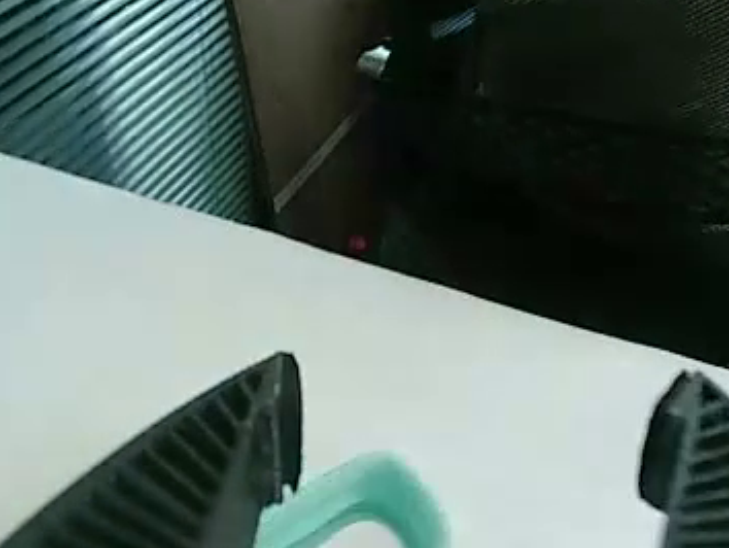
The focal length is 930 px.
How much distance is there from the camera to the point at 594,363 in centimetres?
47.9

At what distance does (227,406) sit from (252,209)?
1.206 meters

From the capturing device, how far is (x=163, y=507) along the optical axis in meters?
0.104

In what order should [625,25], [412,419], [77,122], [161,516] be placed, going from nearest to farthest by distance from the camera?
[161,516]
[412,419]
[625,25]
[77,122]

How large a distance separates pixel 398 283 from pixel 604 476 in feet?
0.493

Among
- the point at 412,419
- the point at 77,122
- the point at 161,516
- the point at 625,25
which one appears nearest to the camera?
the point at 161,516

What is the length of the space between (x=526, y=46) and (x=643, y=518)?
1.353 feet

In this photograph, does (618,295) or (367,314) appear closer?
(367,314)

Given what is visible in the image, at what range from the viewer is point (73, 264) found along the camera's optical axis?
52.9cm

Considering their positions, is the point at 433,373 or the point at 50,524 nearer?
the point at 50,524

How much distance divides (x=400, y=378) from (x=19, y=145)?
614 millimetres

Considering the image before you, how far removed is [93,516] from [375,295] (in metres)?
0.410

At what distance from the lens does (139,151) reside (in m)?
1.094

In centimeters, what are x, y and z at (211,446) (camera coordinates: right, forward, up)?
(-1.9, 11.6, -2.1)

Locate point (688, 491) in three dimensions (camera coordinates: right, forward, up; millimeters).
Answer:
(33, 98, -22)

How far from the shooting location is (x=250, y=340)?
489mm

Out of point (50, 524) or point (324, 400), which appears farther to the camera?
point (324, 400)

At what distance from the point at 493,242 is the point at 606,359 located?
35.4cm

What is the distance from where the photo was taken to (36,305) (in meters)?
0.506

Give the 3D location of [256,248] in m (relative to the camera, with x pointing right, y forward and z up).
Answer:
(-0.063, 0.539, 0.015)

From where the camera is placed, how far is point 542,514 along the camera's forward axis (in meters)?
0.420

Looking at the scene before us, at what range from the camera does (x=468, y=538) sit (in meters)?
0.410

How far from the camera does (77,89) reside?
3.202ft
